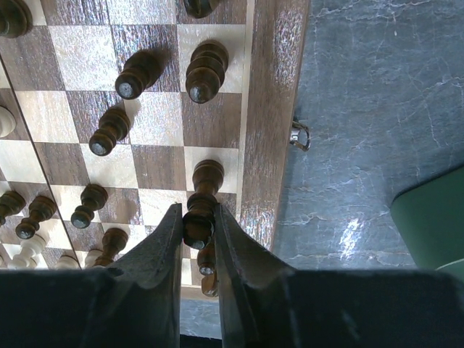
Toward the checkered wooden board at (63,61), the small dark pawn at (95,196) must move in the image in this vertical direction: up.
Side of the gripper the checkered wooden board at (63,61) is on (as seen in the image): left
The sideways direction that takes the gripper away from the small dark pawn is right.
